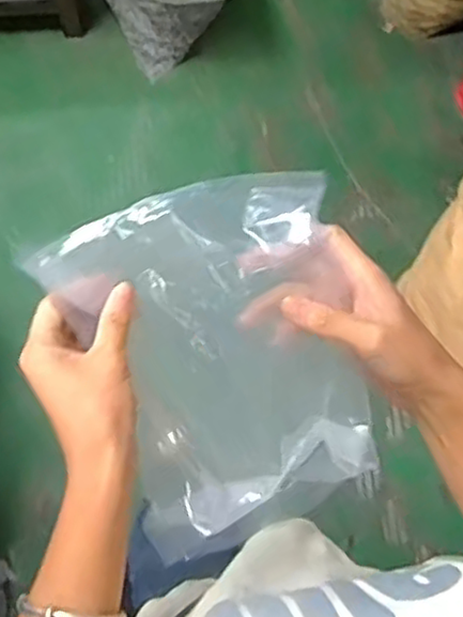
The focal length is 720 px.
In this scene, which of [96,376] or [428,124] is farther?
[428,124]

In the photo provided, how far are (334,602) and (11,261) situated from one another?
1323 mm

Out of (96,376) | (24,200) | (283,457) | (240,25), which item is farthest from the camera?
(240,25)

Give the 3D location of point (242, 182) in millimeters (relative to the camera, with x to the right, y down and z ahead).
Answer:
(6, -75, 428)

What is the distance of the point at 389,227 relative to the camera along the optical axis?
149.7cm

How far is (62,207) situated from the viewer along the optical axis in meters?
1.533

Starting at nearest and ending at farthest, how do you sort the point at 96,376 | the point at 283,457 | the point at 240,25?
the point at 96,376, the point at 283,457, the point at 240,25

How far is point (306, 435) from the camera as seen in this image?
47.4 centimetres

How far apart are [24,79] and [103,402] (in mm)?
1333

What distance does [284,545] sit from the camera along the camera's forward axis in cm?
47.5

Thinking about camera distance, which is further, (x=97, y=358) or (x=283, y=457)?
(x=283, y=457)

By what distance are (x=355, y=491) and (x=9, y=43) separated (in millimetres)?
1199

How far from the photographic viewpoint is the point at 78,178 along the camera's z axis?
154.8 cm

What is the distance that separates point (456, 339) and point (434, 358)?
879mm

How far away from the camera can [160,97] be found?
1.571 meters

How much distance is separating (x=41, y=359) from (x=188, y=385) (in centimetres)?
10.3

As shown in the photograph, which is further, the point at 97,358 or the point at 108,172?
the point at 108,172

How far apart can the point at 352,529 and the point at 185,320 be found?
105.3cm

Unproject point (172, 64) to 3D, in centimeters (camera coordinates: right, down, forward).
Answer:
(-13.0, -53.7, 157.2)

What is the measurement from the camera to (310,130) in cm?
161.6

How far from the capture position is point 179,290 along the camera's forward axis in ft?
1.447

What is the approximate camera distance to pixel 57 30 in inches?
62.20

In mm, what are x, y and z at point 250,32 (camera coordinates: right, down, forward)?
(45, -650, 1687)
